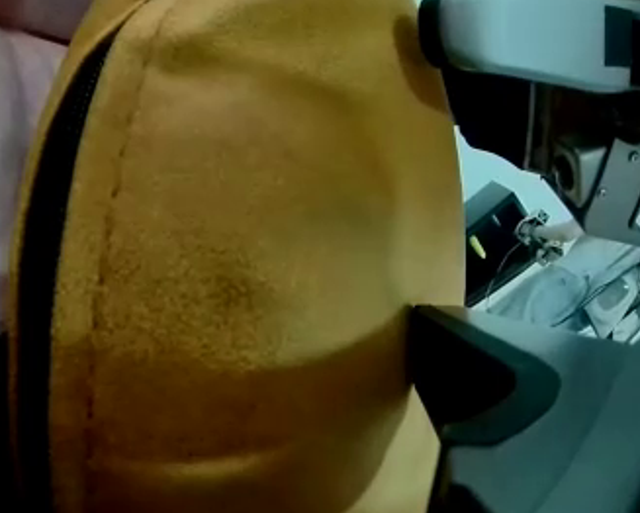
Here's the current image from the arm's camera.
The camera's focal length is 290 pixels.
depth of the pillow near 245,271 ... 74 millimeters
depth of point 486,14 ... 65 millimeters
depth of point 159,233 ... 61 millimeters
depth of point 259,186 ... 74 millimeters
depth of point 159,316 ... 63 millimeters
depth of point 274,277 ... 79 millimeters
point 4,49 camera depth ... 56 millimeters
